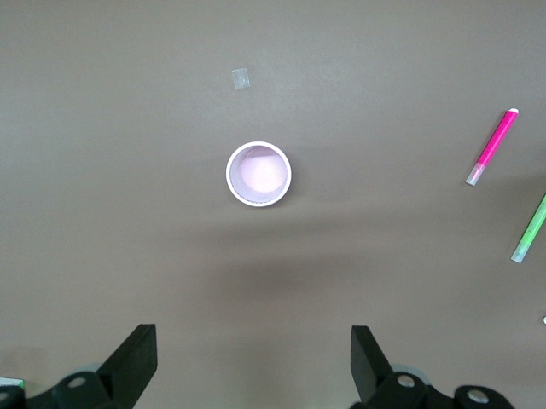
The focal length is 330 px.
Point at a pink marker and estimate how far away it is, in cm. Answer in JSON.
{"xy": [508, 118], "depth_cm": 51.6}
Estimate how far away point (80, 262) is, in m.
0.596
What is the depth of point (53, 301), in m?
0.613
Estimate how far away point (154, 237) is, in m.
0.582
